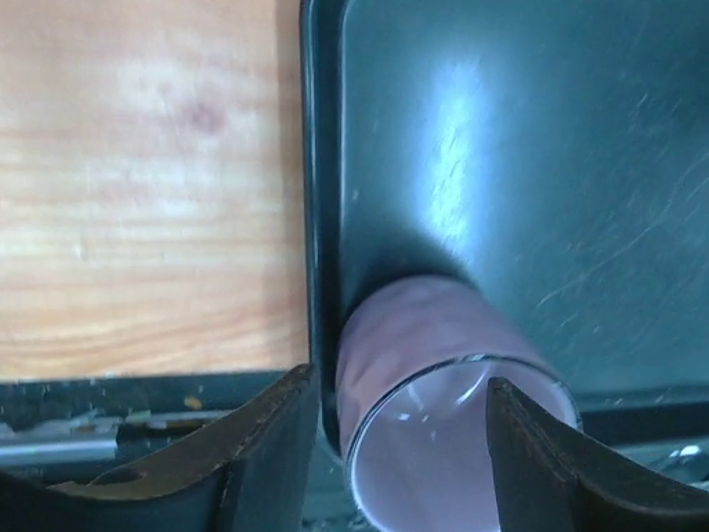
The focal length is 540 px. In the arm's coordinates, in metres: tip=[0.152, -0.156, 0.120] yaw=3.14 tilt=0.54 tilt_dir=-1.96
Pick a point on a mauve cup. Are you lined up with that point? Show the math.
Mauve cup: pixel (423, 347)
Where the gripper would land: (352, 272)
Offset right in the picture ≈ 0.016 m
Offset up in the picture ≈ -0.005 m
Picture right, in the arm's axes = (cos(yaw), sin(yaw)) = (cos(3.14), sin(3.14)) = (-1.000, 0.002)
Picture up, in the arm's axes = (-sin(yaw), cos(yaw)) = (-0.002, -1.000)
Move = offset right · picture right + offset up · picture up = 0.016 · (-1.000, 0.002) + (-0.005) · (-0.002, -1.000) = (-0.016, 0.005) m
Goal = tip + move = (0.152, -0.156) + (-0.016, 0.005) = (0.136, -0.151) m
Length of the move = √((-0.016)² + 0.005²) = 0.017 m
Lined up (within 0.02 m)? 0.017 < 0.02, so yes
